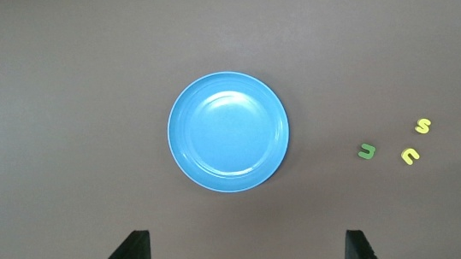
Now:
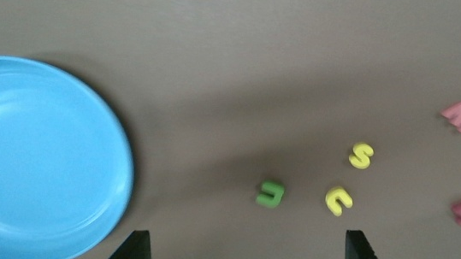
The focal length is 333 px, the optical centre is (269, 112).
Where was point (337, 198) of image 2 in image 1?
[409, 154]
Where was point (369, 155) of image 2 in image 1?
[428, 125]
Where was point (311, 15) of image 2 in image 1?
[388, 42]
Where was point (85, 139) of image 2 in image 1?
[261, 117]
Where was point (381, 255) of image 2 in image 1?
[441, 194]
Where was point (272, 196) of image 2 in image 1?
[368, 152]
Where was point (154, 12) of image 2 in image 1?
[300, 45]
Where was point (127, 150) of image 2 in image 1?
[287, 120]
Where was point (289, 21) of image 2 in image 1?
[375, 46]
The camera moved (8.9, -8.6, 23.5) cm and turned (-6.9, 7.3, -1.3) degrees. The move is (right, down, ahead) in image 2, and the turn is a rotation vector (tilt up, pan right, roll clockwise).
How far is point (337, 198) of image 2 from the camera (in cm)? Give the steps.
Match in image 1: (409, 154)
Lens distortion: small
Without the rotation = (409, 154) rotated by (6.9, -7.3, 1.3) degrees = (360, 115)
Disparity in y = 115 − 198 = -83 px
Pixels from centre = 115 − 112 = 3 px
Depth = (focal length × move down − pixels from centre × move ahead) / disparity = (333 × (-8.6) − 3 × 23.5) / (-83) = (-2863.8 − 70.5) / (-83) = -2934.3 / (-83) = 35.4 cm
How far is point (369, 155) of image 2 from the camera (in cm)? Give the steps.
Match in image 1: (428, 125)
Lens distortion: small
Without the rotation = (428, 125) rotated by (6.9, -7.3, 1.3) degrees = (379, 88)
Disparity in y = 88 − 155 = -67 px
Pixels from centre = 88 − 112 = -24 px
Depth = (focal length × move down − pixels from centre × move ahead) / disparity = (333 × (-8.6) − (-24) × 23.5) / (-67) = (-2863.8 − (-564)) / (-67) = -2299.8 / (-67) = 34.3 cm
